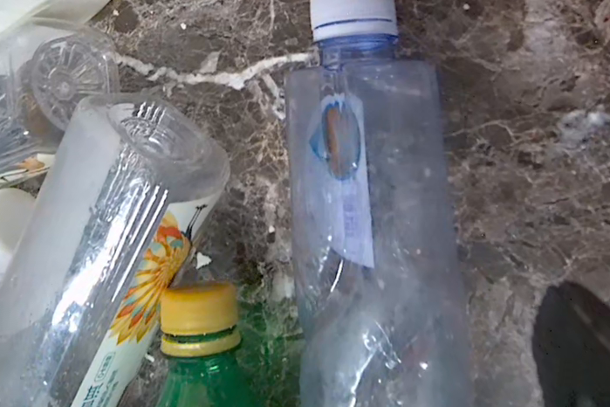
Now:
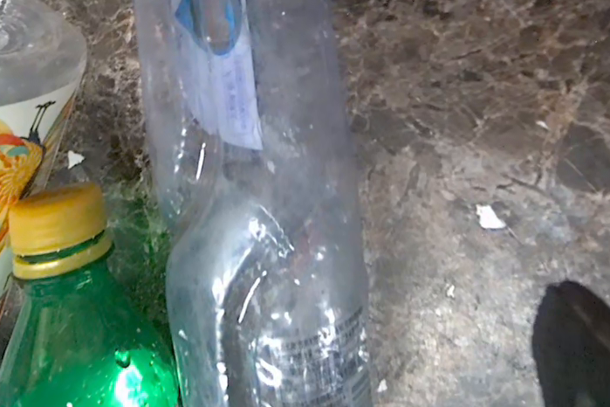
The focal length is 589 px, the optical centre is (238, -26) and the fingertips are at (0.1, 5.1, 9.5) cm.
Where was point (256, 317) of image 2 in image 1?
[385, 402]
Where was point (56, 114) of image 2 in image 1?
[204, 217]
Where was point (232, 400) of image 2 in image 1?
out of view
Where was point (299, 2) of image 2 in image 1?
[411, 142]
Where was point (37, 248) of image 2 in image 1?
[186, 329]
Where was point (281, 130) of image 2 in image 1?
[391, 251]
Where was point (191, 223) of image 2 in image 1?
[331, 315]
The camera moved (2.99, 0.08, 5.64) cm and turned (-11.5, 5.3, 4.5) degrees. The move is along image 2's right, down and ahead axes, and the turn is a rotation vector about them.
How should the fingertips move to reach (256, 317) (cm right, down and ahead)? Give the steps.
In image 1: (385, 402)
Lens distortion: small, but non-square pixels can throw off triangulation
Depth by eye ≈ 14.3 cm
Right of the camera ≈ 0.4 cm
Down from the camera ≈ 7.8 cm
From the fingertips = (right, down, depth) − fingertips = (0.4, 7.8, 14.3) − (0.1, 5.1, 9.5) = (0.3, 2.7, 4.8) cm
Would closing now pinch that exact spot? no
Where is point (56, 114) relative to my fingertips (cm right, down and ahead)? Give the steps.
In image 1: (204, 217)
Lens distortion: small
With the camera's turn undone = (204, 217) rotated by (11.5, -5.3, -4.5) degrees = (166, 93)
Shift in x = 166 − 56 = 110 px
Pixels from centre = 166 − 238 = -72 px
Depth = (focal length × move right − pixels from centre × move ahead) / shift = (589 × 2.99 − (-72) × 5.64) / 110 = (1761.11 − (-406.08)) / 110 = 2167.19 / 110 = 19.7 cm
Right of the camera ≈ -6.1 cm
Down from the camera ≈ 4.4 cm
From the fingertips = (right, down, depth) − fingertips = (-6.1, 4.4, 19.7) − (0.1, 5.1, 9.5) = (-6.2, -0.7, 10.2) cm
Would closing now pinch that exact spot? no
